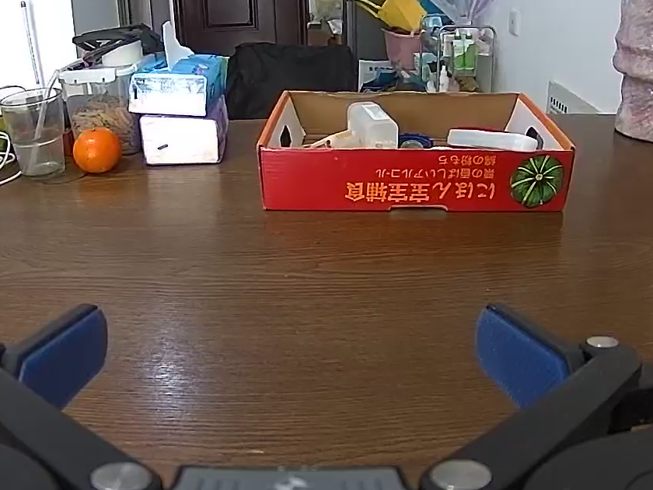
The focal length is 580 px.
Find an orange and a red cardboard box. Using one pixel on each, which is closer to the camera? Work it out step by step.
Orange: at (96, 151), depth ≈ 69.9 cm
Red cardboard box: at (412, 176), depth ≈ 57.2 cm
Compare the depths: 57.2 < 69.9
Answer: red cardboard box
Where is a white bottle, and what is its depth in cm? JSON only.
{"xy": [372, 122], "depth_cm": 66.1}
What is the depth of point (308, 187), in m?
0.589
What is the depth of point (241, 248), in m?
0.535
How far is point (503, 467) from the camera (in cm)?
6.0
